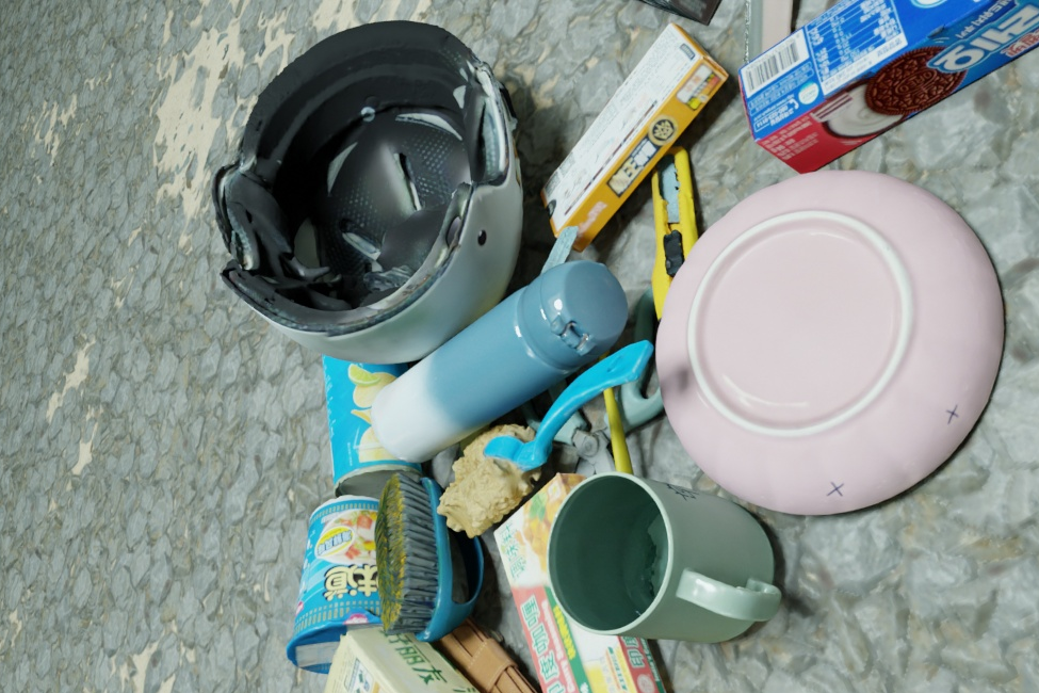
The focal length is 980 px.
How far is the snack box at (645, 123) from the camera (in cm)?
66.7
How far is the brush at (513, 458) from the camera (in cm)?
60.0
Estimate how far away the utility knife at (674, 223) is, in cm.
62.9
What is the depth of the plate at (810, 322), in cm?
52.0
